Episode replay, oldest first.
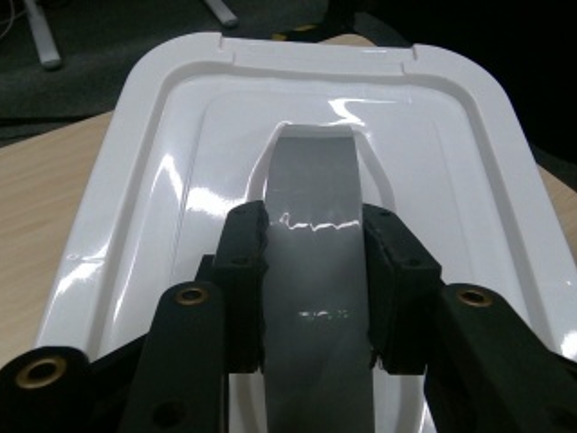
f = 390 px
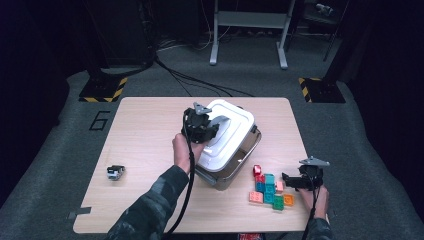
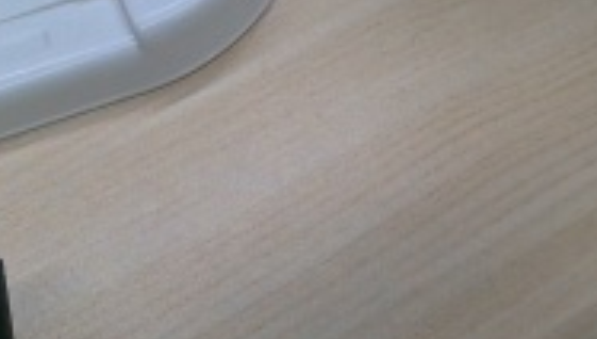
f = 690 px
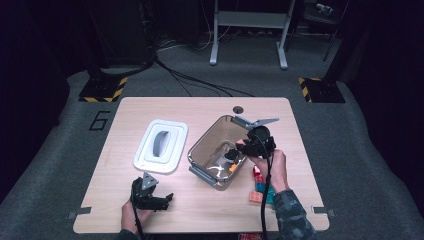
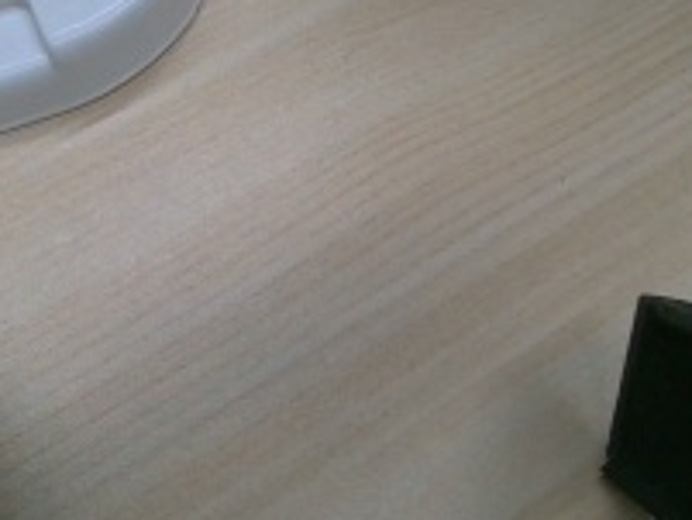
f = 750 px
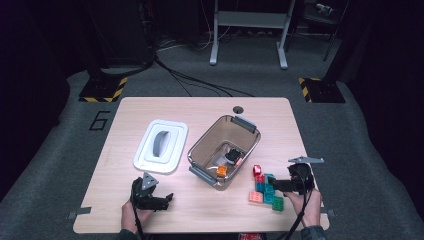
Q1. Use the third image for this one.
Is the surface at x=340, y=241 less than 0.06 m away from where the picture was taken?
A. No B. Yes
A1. A.

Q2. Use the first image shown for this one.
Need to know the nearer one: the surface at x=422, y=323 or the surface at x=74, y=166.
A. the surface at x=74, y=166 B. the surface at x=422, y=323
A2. B.

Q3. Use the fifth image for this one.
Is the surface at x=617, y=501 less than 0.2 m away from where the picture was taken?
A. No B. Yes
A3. B.

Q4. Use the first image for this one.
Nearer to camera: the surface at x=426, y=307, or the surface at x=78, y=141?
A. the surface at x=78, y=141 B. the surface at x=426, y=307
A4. B.

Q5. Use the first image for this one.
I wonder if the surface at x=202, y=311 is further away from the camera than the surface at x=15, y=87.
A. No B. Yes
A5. A.

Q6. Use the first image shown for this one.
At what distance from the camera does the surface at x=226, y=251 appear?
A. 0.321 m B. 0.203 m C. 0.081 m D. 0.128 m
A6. C.

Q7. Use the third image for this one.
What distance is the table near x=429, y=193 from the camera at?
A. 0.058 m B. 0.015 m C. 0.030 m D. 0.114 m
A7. D.

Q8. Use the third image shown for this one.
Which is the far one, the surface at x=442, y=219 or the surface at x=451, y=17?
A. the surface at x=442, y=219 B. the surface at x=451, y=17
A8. B.

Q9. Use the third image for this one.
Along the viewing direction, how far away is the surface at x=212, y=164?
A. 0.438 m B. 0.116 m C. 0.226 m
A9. B.

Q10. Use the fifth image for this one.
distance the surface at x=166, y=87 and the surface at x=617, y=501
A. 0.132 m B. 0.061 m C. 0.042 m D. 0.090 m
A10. D.

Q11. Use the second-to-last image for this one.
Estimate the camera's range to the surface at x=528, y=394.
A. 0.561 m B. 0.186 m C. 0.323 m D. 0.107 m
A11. D.

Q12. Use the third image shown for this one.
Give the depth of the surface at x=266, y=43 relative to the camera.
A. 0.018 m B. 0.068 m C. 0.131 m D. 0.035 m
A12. C.

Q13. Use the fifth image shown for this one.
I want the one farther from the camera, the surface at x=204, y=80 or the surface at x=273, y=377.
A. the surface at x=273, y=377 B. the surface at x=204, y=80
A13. B.

